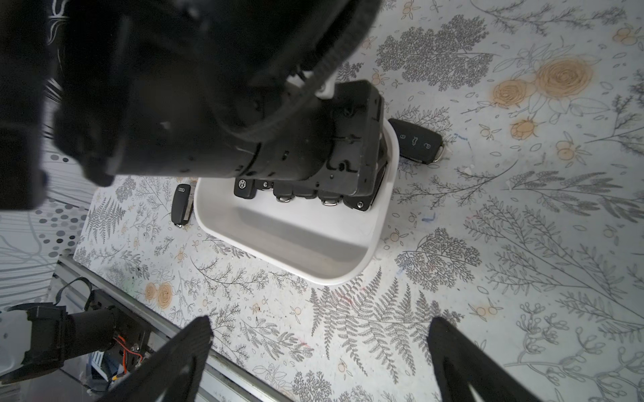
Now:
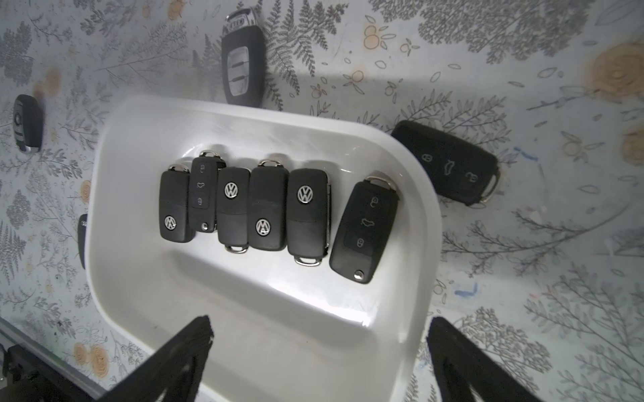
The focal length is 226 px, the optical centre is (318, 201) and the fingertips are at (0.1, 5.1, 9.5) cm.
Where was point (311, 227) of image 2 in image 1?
[333, 175]
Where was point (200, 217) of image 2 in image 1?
[263, 178]
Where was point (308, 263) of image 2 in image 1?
[330, 204]
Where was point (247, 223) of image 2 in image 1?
[293, 179]
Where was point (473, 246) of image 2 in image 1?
[432, 190]
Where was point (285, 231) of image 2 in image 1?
[318, 182]
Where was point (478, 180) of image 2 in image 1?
[431, 147]
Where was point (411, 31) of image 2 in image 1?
[398, 76]
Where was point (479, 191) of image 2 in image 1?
[432, 154]
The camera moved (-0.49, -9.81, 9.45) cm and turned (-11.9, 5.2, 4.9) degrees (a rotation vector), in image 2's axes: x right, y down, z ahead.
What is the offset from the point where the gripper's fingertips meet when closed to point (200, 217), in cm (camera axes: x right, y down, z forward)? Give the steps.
Same point in image 1: (263, 178)
Lens distortion: small
Without the rotation = (263, 178) rotated by (11.9, -5.2, -4.9) degrees = (234, 134)
Parallax in y = 134 - 217 = -83 px
Pixels from centre = 134 - 201 = -67 px
Depth = (focal length * move down - pixels from centre * move ahead) / parallax = (226 * (-9.81) - (-67) * 9.45) / (-83) = (-2217.06 - (-633.15)) / (-83) = -1583.91 / (-83) = 19.1 cm
Right of the camera = (x - centre x) * depth / focal length = (200 - 318) * 19.1 / 226 = -10.0 cm
Down from the camera = (y - centre y) * depth / focal length = (217 - 201) * 19.1 / 226 = 1.4 cm
From the fingertips = (right, down, depth) - fingertips = (-10.0, 1.4, 19.1) - (0.1, 5.1, 9.5) = (-10.1, -3.7, 9.6) cm
Is that point where the fingertips would close? no
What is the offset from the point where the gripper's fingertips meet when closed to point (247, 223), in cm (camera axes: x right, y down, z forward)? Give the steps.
Same point in image 1: (293, 179)
Lens distortion: small
Without the rotation = (293, 179) rotated by (11.9, -5.2, -4.9) degrees = (266, 133)
Parallax in y = 133 - 223 = -90 px
Pixels from centre = 133 - 201 = -68 px
Depth = (focal length * move down - pixels from centre * move ahead) / parallax = (226 * (-9.81) - (-68) * 9.45) / (-90) = (-2217.06 - (-642.6)) / (-90) = -1574.46 / (-90) = 17.5 cm
Right of the camera = (x - centre x) * depth / focal length = (247 - 318) * 17.5 / 226 = -5.5 cm
Down from the camera = (y - centre y) * depth / focal length = (223 - 201) * 17.5 / 226 = 1.7 cm
From the fingertips = (right, down, depth) - fingertips = (-5.5, 1.7, 17.5) - (0.1, 5.1, 9.5) = (-5.6, -3.4, 8.0) cm
Is that point where the fingertips would close? no
